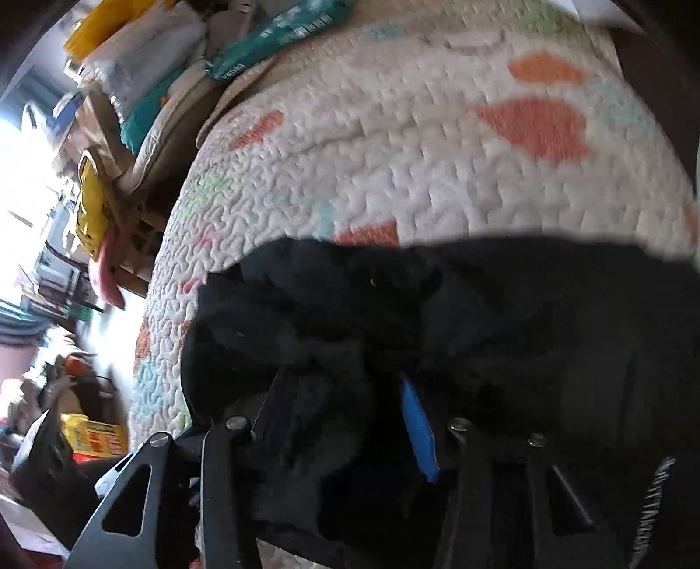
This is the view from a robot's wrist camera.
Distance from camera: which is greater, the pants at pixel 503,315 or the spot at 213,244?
the spot at 213,244
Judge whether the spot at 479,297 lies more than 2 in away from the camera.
yes
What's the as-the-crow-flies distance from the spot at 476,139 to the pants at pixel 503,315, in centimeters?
roughly 13.3 cm
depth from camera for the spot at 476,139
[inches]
roughly 6.1 in
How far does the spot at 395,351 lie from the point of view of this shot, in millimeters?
roughly 133 mm
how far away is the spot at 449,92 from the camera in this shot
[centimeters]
roughly 17.3 cm
